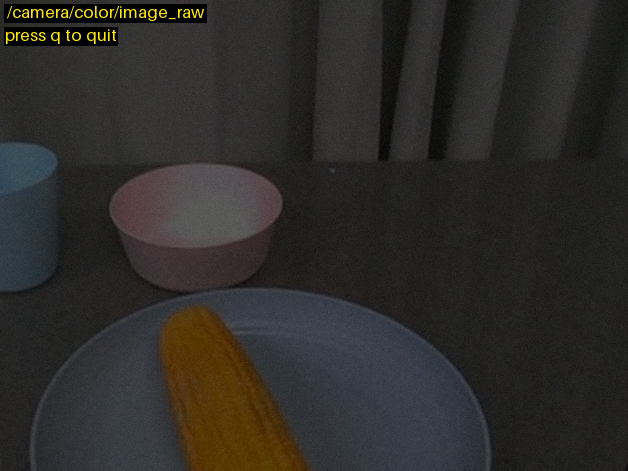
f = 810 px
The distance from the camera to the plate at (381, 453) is 42 centimeters.
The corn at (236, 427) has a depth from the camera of 37 centimeters.
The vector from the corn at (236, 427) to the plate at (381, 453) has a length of 9 centimeters.
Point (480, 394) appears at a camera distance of 47 centimeters.
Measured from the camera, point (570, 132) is 78 centimeters away.
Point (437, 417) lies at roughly 43 centimeters from the camera.
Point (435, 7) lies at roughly 68 centimeters from the camera.
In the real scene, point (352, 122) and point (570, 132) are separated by 21 centimeters, point to point.
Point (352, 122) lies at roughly 73 centimeters from the camera.
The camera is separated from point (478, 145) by 76 centimeters.
